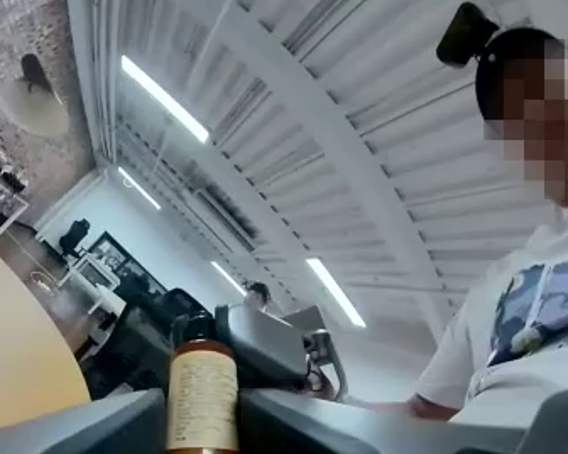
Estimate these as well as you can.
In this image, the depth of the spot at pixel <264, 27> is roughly 185.5 cm.
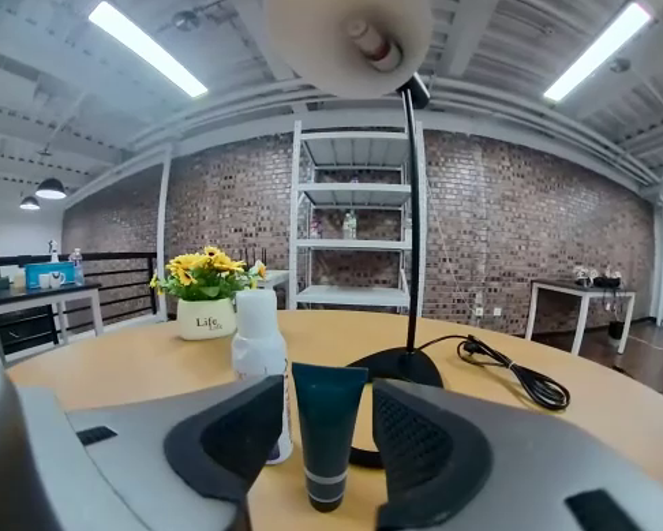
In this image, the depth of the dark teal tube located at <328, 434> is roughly 9.0 cm.
